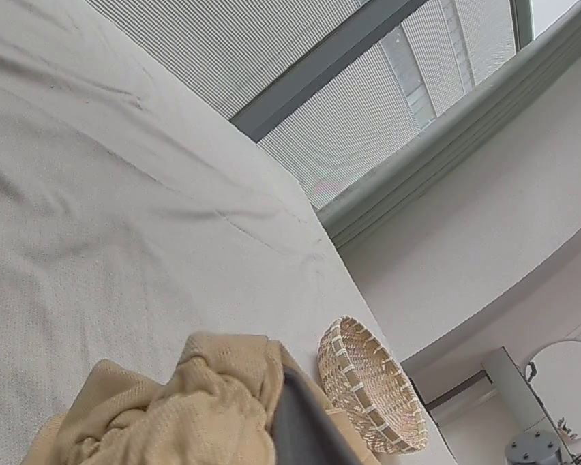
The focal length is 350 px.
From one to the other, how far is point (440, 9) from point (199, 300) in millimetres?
1597

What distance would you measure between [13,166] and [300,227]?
93.4 centimetres

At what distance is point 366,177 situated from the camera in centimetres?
187.5

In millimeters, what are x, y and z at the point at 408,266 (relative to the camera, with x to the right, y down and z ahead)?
(684, 202, 2023)

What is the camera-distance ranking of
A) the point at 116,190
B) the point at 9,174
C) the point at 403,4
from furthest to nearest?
the point at 403,4 → the point at 116,190 → the point at 9,174

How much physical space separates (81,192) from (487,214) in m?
2.039

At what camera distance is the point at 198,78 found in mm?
1236

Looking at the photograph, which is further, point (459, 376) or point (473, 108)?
point (459, 376)

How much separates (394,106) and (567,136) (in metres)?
1.125

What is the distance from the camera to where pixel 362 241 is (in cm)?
218.0

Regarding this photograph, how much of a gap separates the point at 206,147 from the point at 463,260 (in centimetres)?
161.6

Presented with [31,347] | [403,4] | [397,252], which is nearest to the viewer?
[31,347]

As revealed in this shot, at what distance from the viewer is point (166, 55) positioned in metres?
1.101

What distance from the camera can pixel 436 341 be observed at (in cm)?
189.4

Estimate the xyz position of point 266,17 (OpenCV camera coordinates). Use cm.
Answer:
(-7.7, -80.0, 116.6)

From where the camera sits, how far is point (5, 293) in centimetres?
22.4

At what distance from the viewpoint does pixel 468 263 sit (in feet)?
6.147

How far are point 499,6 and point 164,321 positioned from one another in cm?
204.8

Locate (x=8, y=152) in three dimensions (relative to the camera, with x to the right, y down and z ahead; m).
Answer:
(-0.290, -0.076, 0.289)

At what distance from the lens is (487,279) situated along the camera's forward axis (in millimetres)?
1810

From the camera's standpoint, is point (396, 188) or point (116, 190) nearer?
point (116, 190)

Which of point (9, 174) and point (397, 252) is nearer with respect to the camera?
point (9, 174)

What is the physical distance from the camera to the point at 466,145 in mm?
1919
